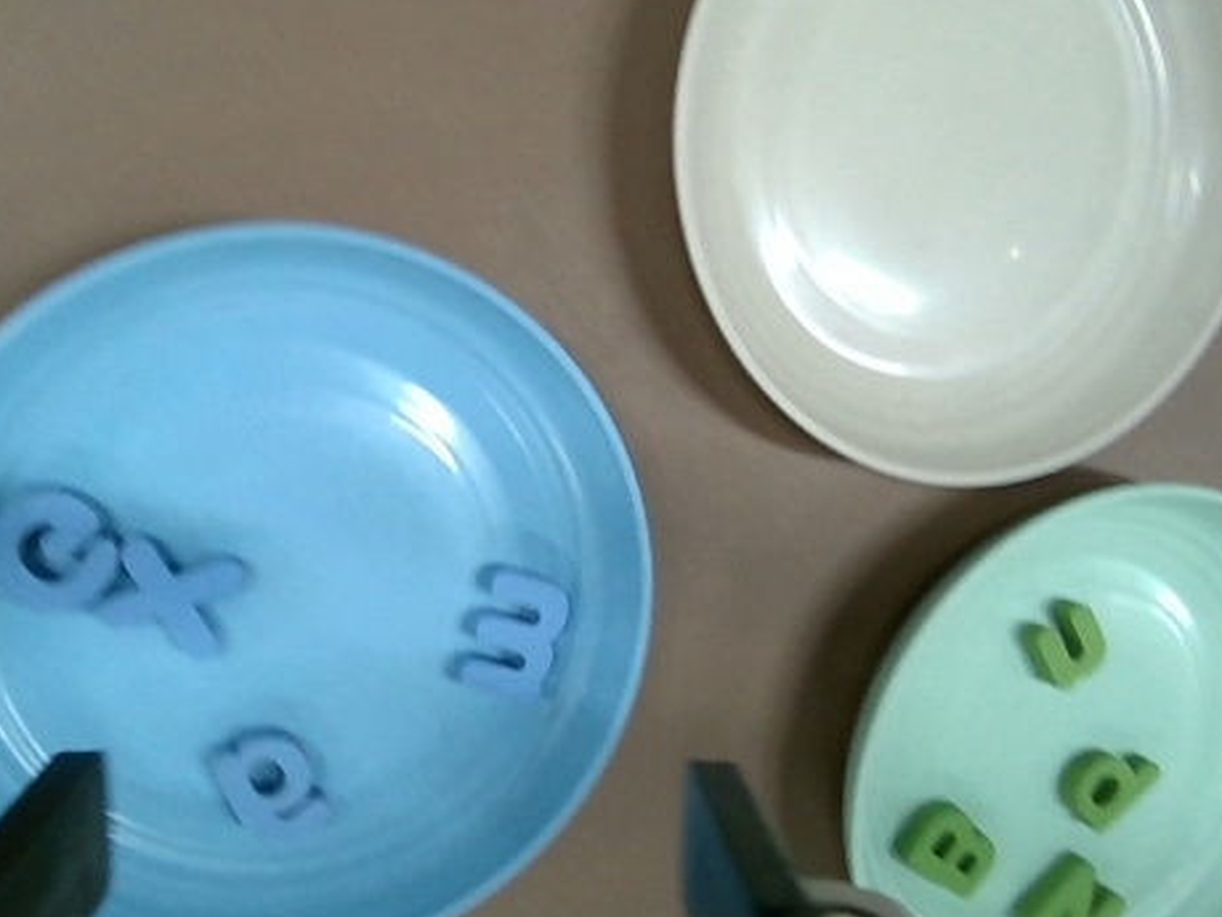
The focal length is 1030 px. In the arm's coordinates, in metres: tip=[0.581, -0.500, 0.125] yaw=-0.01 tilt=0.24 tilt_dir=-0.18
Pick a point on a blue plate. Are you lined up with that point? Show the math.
Blue plate: at (351, 663)
Spot straight below the gripper: (319, 594)
Error right in the picture ≈ 0.008 m
Error up in the picture ≈ -0.021 m
Picture right, in the arm's axes = (cos(yaw), sin(yaw)) = (cos(-0.01), sin(-0.01)) = (1.000, -0.010)
Picture up, in the arm's axes = (-sin(yaw), cos(yaw)) = (0.010, 1.000)
Move = error right × picture right + error up × picture up = 0.008 × (1.000, -0.010) + (-0.021) × (0.010, 1.000) = (0.008, -0.021) m
Target = tip + move = (0.581, -0.500) + (0.008, -0.021) = (0.589, -0.521) m
Length of the move = √(0.008² + (-0.021)²) = 0.022 m
Lined up (within 0.02 m)? 0.022 ≥ 0.02, so no
